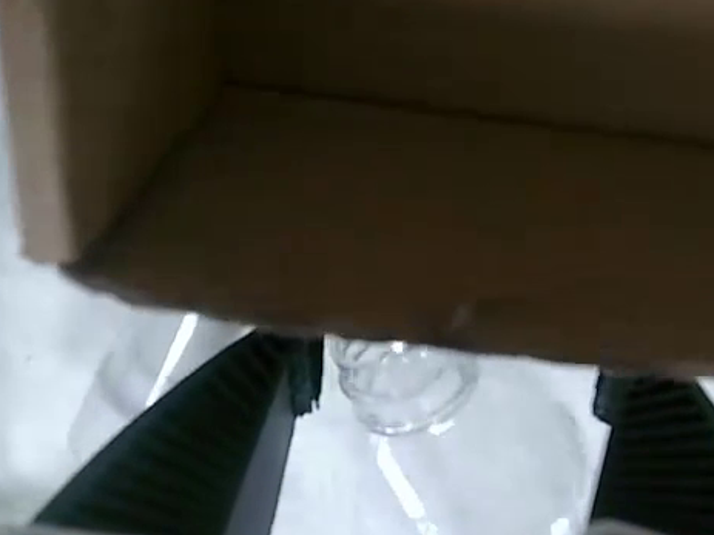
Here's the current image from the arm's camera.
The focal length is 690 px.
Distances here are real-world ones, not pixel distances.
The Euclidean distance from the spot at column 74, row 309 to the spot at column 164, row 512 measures 0.058 m.
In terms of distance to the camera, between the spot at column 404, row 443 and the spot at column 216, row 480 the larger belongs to the spot at column 404, row 443.
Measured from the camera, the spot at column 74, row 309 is 0.132 m away.
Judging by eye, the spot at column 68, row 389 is 0.140 m from the camera.
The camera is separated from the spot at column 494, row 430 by 0.146 m.
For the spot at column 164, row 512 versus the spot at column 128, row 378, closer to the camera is the spot at column 164, row 512.
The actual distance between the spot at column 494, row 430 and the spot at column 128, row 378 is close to 0.075 m.
